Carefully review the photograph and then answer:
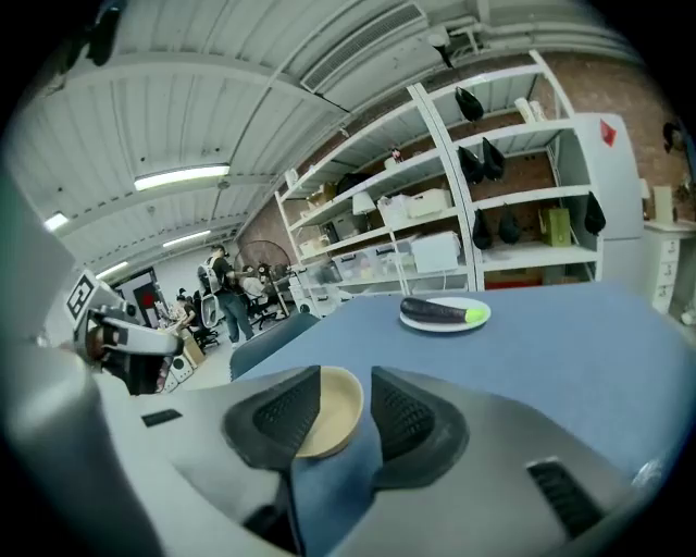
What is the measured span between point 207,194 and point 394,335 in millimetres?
3808

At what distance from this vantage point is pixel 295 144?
2064mm

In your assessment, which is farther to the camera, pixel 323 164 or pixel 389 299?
pixel 323 164

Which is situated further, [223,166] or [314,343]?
[223,166]

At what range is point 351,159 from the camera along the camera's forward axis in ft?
4.777

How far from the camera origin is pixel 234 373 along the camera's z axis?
0.329 metres

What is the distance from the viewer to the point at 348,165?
5.170ft

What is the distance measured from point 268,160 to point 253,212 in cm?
146.9

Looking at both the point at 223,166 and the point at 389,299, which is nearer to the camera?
the point at 389,299

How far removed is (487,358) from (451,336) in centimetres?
7.3

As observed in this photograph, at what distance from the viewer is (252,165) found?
2.192m

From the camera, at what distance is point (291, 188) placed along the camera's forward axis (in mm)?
1718

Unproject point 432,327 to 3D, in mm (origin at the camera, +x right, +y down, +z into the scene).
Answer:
(147, 77, 264)

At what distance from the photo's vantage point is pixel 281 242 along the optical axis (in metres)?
3.294

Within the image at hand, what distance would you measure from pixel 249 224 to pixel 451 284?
4721mm

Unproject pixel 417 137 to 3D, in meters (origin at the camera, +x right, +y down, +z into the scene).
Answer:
(0.685, -1.454, 1.234)

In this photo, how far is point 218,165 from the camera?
1.407 meters
